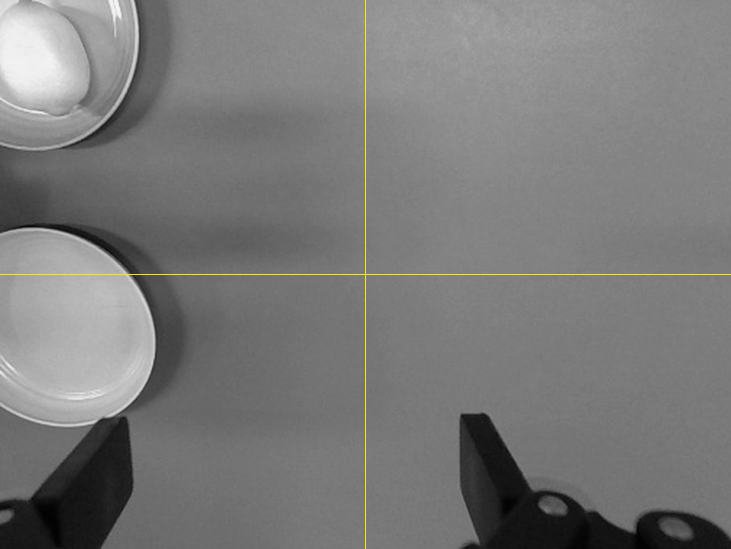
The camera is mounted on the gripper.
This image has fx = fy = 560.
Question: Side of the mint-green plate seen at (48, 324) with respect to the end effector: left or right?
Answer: left

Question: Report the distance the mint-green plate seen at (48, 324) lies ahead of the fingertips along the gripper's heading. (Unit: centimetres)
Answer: 36 cm

